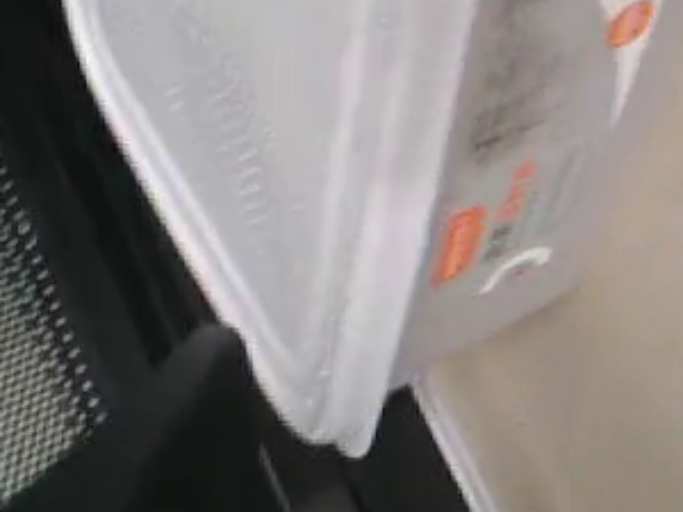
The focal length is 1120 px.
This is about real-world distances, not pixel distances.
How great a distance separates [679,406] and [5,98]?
0.24 m

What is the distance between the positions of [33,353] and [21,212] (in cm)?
3.5

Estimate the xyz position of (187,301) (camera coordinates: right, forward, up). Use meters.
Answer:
(-0.037, 0.287, -0.011)

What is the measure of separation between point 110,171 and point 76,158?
1.0cm

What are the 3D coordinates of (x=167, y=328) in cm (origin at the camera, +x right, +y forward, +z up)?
(-4.2, 28.5, -1.7)

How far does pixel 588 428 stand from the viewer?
26.1cm

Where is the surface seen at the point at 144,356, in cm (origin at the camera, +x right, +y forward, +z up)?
(-4.8, 29.1, -2.4)

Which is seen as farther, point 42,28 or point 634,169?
point 42,28

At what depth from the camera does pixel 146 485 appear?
88mm

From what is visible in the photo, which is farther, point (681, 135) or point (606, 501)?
point (606, 501)

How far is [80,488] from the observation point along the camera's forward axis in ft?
0.29

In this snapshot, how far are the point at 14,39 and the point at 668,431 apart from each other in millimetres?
245

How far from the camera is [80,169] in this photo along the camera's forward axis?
11.77 inches

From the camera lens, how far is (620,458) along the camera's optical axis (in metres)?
0.25

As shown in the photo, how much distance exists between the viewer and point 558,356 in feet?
0.85

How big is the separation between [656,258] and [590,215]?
1.5 cm

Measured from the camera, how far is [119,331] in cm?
29.0

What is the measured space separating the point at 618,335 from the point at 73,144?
0.494 feet

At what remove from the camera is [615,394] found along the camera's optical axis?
24.4 cm

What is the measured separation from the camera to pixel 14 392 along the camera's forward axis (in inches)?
11.35
